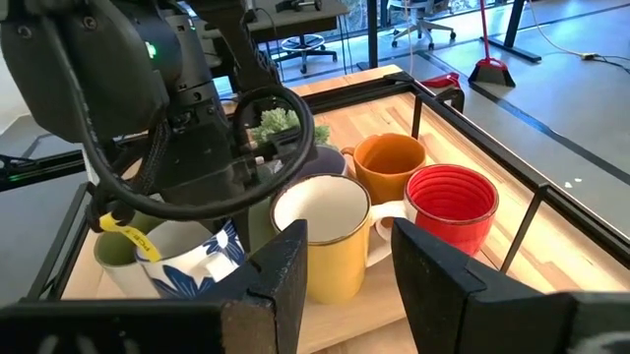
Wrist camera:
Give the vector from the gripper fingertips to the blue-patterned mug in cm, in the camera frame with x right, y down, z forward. (-10.7, 4.4, 14.9)
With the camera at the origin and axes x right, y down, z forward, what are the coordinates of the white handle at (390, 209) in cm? (7.1, 3.2, 32.5)
